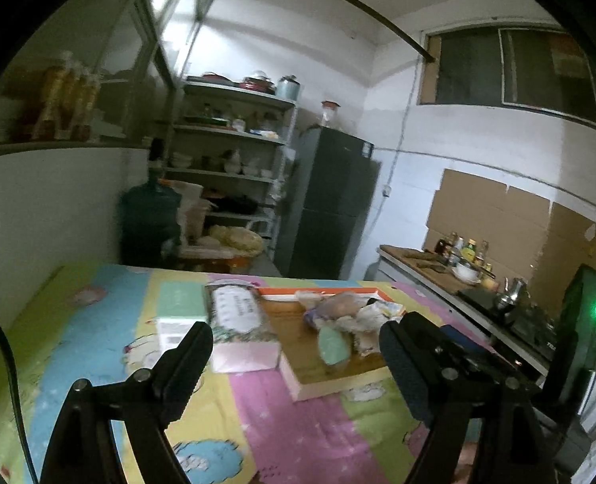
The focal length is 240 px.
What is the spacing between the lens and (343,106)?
95.38 inches

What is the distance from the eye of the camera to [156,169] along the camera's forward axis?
877mm

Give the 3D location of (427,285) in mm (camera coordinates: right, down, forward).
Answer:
(630, 203, 1055)

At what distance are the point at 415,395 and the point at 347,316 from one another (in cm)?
30.6

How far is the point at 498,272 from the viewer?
112.1cm

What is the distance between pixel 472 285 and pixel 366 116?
2.184 metres

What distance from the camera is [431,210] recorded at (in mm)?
1664

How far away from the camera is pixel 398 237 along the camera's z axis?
200.0 centimetres

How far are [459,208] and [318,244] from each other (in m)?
1.277

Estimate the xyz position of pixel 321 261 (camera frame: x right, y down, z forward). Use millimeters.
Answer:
(221, 184, 2331)

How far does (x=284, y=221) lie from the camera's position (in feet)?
7.846

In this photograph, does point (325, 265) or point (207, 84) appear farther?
point (325, 265)

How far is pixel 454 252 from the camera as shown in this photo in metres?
1.264

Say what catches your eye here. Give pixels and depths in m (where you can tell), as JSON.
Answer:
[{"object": "blue water jug", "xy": [149, 218]}, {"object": "pale green box", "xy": [181, 302], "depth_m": 0.283}, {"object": "dark fridge", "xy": [331, 210], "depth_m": 2.171}, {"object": "patterned bag", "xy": [237, 310], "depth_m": 0.310}, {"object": "pink pack", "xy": [247, 357], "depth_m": 0.268}, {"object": "mint-green pouch", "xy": [331, 347], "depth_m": 0.311}]

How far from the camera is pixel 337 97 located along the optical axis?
236.4 cm

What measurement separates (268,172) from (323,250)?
0.881 meters

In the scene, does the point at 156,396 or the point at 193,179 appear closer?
the point at 156,396

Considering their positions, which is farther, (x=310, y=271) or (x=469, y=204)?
(x=310, y=271)
